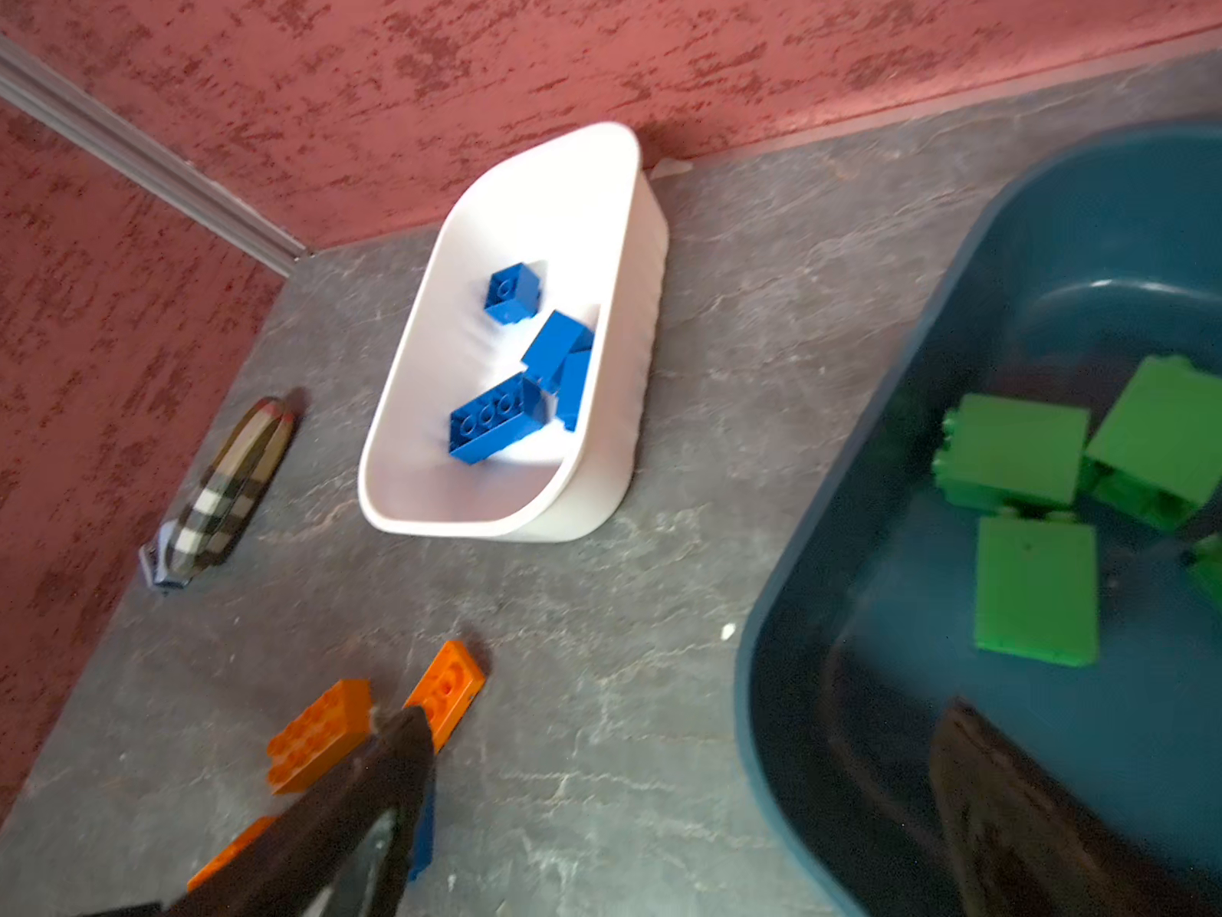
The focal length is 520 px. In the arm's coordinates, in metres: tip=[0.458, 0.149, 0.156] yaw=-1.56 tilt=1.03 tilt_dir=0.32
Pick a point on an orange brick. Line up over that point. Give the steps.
Orange brick: at (328, 730)
Going straight down, the gripper lands at: (824, 737)
Offset right in the picture ≈ -0.285 m
Offset up in the picture ≈ 0.005 m
Picture right, in the arm's axes = (cos(yaw), sin(yaw)) = (cos(-1.56), sin(-1.56)) = (0.011, -1.000)
Picture up, in the arm's axes = (-sin(yaw), cos(yaw)) = (1.000, 0.011)
Move = offset right × picture right + offset up × picture up = -0.285 × (0.011, -1.000) + 0.005 × (1.000, 0.011) = (0.002, 0.285) m
Target = tip + move = (0.458, 0.149) + (0.002, 0.285) = (0.460, 0.434) m
Length of the move = √(0.002² + 0.285²) = 0.285 m
Lined up before the move (within 0.02 m)? 0.285 ≥ 0.02, so no
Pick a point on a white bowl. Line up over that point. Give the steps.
White bowl: at (563, 212)
Going straight down, the gripper lands at: (824, 737)
Offset right in the picture ≈ -0.139 m
Offset up in the picture ≈ 0.319 m
Picture right, in the arm's axes = (cos(yaw), sin(yaw)) = (cos(-1.56), sin(-1.56)) = (0.011, -1.000)
Picture up, in the arm's axes = (-sin(yaw), cos(yaw)) = (1.000, 0.011)
Move = offset right × picture right + offset up × picture up = -0.139 × (0.011, -1.000) + 0.319 × (1.000, 0.011) = (0.317, 0.143) m
Target = tip + move = (0.458, 0.149) + (0.317, 0.143) = (0.775, 0.292) m
Length of the move = √(0.317² + 0.143²) = 0.348 m
Lined up before the move (within 0.02 m)? 0.348 ≥ 0.02, so no
